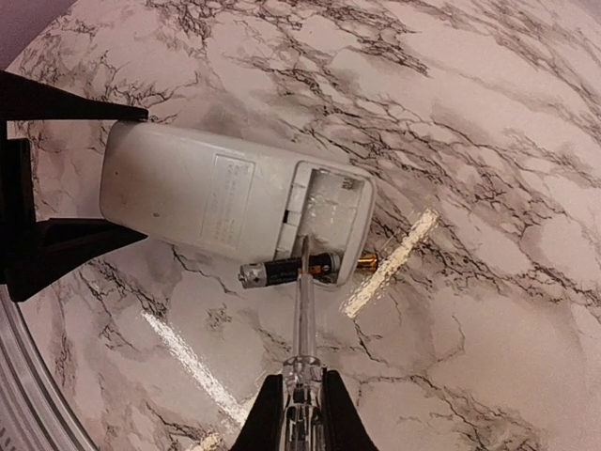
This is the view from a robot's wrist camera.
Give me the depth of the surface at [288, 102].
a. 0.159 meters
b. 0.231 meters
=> b. 0.231 meters
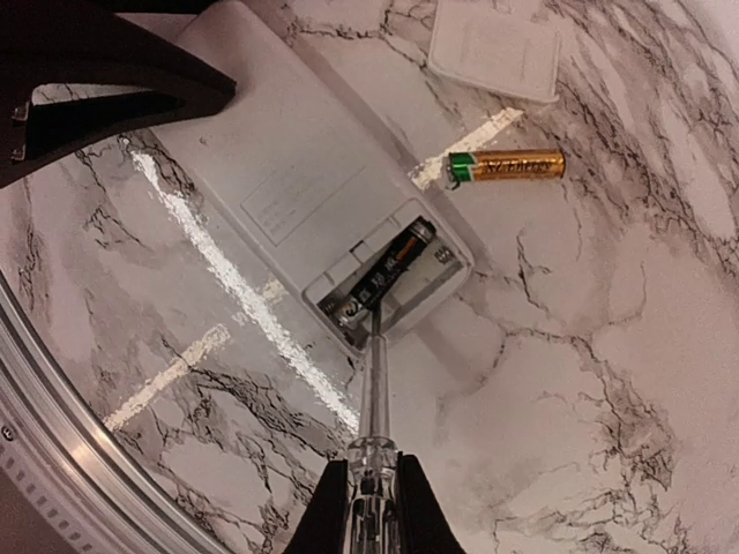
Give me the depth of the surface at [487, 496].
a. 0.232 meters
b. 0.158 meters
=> b. 0.158 meters
